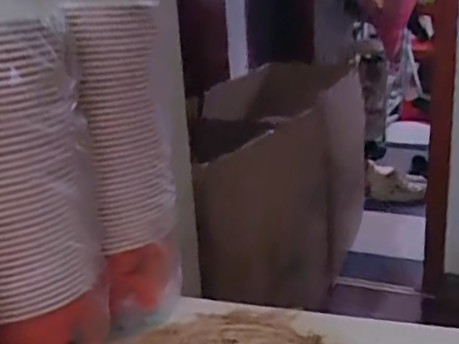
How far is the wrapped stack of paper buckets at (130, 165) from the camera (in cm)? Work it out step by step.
Edges: (109, 0), (160, 319)
Actual span ≈ 40.3 cm
Apparent span = √((160 - 109)² + (319 - 0)²) = 323 px
Focal length ≈ 610 px
Distance = focal length · actual span / apparent span = 610 · 40.3 / 323 = 76.1 cm
